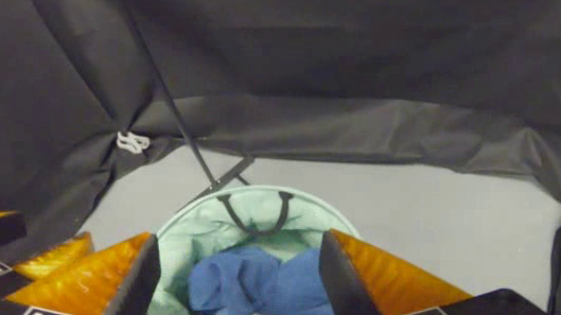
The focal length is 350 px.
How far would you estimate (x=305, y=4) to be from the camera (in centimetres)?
54.4

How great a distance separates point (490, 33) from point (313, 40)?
36.5 centimetres

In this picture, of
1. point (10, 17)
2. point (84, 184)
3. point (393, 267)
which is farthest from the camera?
point (84, 184)

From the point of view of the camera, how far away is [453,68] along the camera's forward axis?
629mm

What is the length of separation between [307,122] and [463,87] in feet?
1.235

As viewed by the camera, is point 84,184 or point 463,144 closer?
point 463,144

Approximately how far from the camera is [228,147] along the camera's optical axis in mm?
818

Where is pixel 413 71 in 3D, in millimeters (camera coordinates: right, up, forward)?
(282, 192, 650)

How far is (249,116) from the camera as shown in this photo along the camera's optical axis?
0.782 m

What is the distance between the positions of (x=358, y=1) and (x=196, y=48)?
0.337 m

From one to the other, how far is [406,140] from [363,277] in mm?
676

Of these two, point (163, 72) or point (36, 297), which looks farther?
point (163, 72)

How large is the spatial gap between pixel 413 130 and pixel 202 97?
496 millimetres

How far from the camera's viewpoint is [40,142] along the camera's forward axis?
845 mm

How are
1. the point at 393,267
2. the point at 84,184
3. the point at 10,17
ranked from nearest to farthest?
the point at 393,267 < the point at 10,17 < the point at 84,184

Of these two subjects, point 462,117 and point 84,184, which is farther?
point 84,184

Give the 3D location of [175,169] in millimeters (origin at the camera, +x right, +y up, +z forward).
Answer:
(-275, -40, 865)

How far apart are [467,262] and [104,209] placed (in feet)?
3.008

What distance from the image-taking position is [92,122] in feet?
2.590

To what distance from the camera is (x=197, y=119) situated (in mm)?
786

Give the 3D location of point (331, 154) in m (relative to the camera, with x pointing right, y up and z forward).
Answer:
(0.116, 0.006, 0.769)

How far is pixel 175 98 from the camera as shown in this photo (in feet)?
2.472

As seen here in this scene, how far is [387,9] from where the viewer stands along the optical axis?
53.4 centimetres
